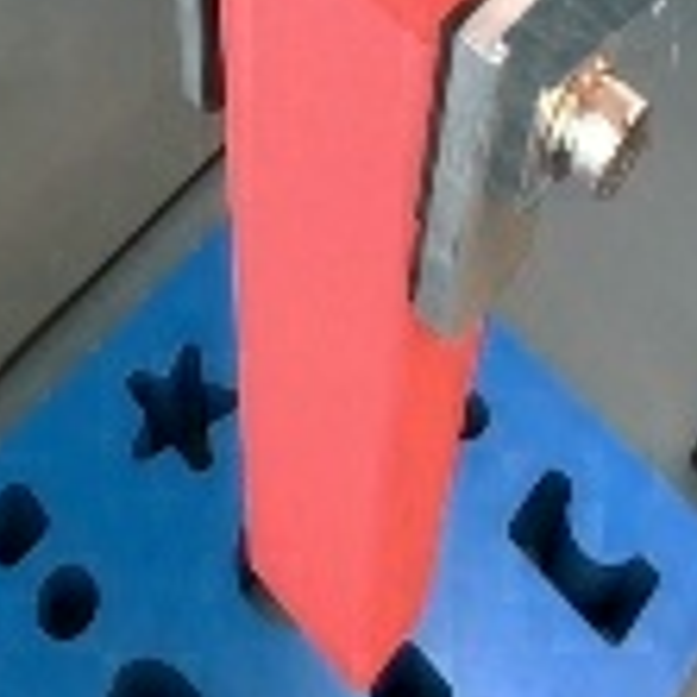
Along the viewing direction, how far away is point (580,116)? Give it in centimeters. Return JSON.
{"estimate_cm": 11.9}

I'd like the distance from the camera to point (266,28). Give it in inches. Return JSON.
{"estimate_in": 5.5}

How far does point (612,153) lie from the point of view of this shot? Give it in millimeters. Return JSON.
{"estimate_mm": 120}

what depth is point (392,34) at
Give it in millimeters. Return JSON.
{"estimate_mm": 121}

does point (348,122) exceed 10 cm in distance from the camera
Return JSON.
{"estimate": true}

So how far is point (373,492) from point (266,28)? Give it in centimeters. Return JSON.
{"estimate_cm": 7.1}

